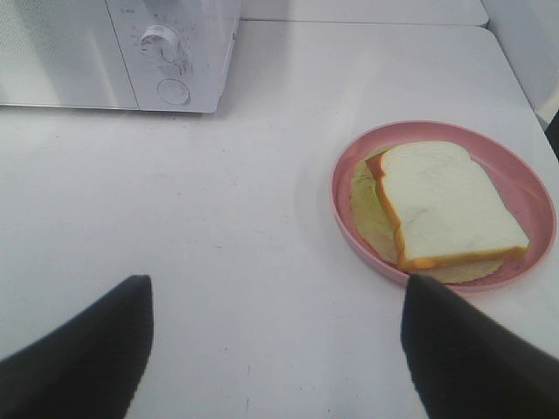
Prompt: How much jaw opening does the small round recessed button at [173, 92] require in millimeters?
Response: 36 mm

Prompt: At what distance from the camera does the sandwich at [430, 209] appear in millimeters?
Response: 381 mm

Prompt: Distance of the pink plate at [525, 195] from the lens in millimeters?
Response: 439 mm

Prompt: Grasp planning: width of the sandwich at [430, 209] in millimeters?
Response: 125 mm

Prompt: Depth estimate for the small round recessed button at [173, 92], please. I need it in millimeters.
Response: 499 mm

